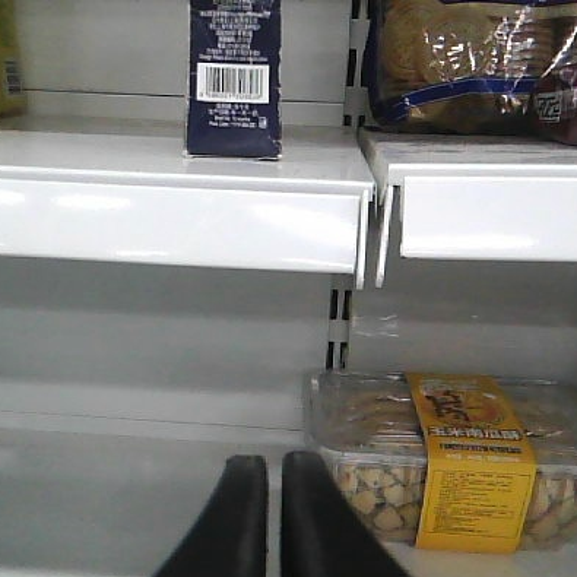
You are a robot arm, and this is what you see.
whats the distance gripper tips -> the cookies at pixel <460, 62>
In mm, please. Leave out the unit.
416
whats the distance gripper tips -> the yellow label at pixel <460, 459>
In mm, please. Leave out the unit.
400
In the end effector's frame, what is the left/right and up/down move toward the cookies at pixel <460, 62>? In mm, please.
127 to the right, 61 up
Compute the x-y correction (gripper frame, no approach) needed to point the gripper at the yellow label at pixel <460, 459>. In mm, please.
134 to the right, 192 down
